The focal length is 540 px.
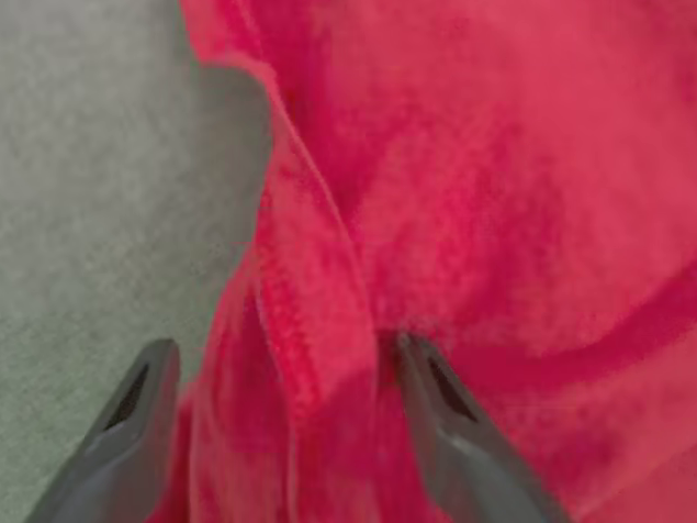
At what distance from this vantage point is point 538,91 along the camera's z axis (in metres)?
0.128

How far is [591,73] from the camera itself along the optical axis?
0.446ft

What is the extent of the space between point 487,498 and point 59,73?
133mm

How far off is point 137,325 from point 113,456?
6.4cm

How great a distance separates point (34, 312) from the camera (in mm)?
125

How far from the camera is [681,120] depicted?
0.136 m

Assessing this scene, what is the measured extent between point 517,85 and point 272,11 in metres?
0.058

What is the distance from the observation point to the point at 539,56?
0.424 ft

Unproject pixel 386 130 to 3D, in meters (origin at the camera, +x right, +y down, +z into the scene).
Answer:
(0.008, -0.029, 0.122)

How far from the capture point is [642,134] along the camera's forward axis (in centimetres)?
13.5

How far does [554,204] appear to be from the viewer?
4.95 inches

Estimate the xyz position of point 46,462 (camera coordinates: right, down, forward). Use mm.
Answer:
(-74, 50, 125)

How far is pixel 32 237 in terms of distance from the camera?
12.5cm

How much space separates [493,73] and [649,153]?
43mm

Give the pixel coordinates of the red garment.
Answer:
(581, 165)
